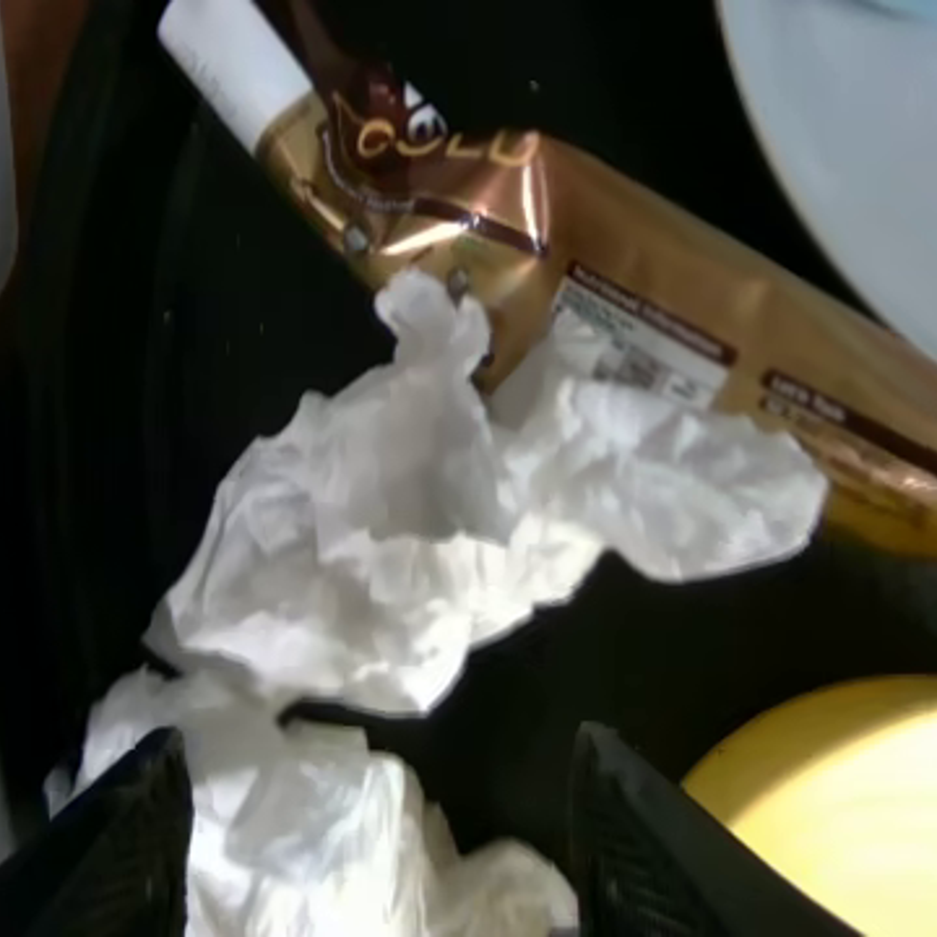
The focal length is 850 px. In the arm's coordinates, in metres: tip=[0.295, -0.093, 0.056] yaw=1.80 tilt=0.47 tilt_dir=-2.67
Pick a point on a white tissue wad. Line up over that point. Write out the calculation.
White tissue wad: pixel (422, 516)
Where the gripper would land: (404, 697)
Gap right in the picture ≈ 0.003 m
Gap up in the picture ≈ 0.028 m
Picture right, in the arm's axes = (cos(yaw), sin(yaw)) = (cos(1.80), sin(1.80)) = (-0.227, 0.974)
Picture up, in the arm's axes = (-sin(yaw), cos(yaw)) = (-0.974, -0.227)
Move = gap right × picture right + gap up × picture up = 0.003 × (-0.227, 0.974) + 0.028 × (-0.974, -0.227) = (-0.028, -0.003) m
Target = tip + move = (0.295, -0.093) + (-0.028, -0.003) = (0.267, -0.096) m
Distance to move = √((-0.028)² + (-0.003)²) = 0.028 m
Lined up before moving (within 0.02 m)? 0.028 ≥ 0.02, so no
